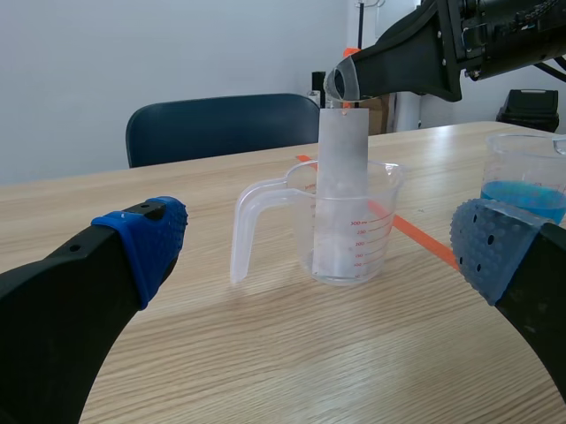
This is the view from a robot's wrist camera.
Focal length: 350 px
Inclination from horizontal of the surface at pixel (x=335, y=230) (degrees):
82 deg
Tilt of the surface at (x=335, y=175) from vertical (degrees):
34 deg
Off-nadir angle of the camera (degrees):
64 deg
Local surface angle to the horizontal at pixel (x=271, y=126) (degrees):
60 deg
